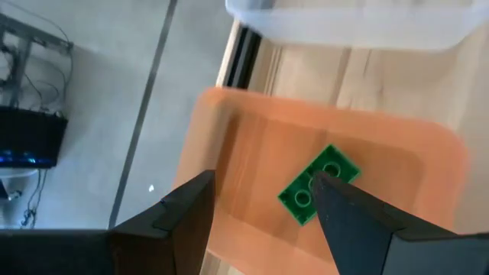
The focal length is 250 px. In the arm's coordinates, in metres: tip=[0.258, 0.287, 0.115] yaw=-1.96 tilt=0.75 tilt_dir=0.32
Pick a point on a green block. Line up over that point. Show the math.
Green block: pixel (331, 163)
Spot straight below the gripper: (331, 185)
Error right in the image ~ 0.006 m
Error up in the image ~ 0.017 m
Image right, in the arm's axes = (cos(yaw), sin(yaw)) = (cos(-1.96), sin(-1.96)) = (-0.379, -0.925)
Image up, in the arm's axes = (-sin(yaw), cos(yaw)) = (0.925, -0.379)
Move = error right * image right + error up * image up = 0.006 * (-0.379, -0.925) + 0.017 * (0.925, -0.379) = (0.013, -0.012) m
Goal = tip + move = (0.258, 0.287) + (0.013, -0.012) = (0.271, 0.275) m
Length of the move = sqrt(0.013**2 + (-0.012)**2) = 0.018 m
Lined up before moving (within 0.02 m)? 0.018 < 0.02, so yes
